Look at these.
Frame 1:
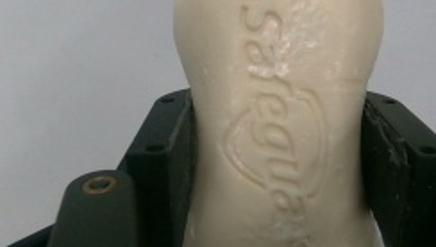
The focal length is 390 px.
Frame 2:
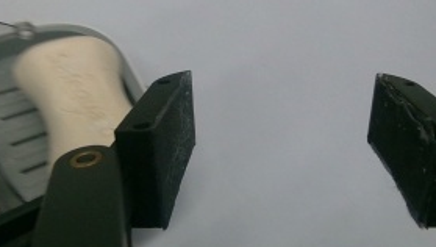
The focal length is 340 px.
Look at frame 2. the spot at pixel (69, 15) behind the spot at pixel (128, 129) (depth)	17.9 cm
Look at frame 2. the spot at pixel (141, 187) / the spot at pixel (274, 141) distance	14.9 cm
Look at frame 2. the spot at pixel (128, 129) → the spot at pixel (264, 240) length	14.4 cm
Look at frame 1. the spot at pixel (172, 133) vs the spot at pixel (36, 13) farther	The spot at pixel (36, 13)
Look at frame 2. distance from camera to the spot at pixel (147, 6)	26.5 cm
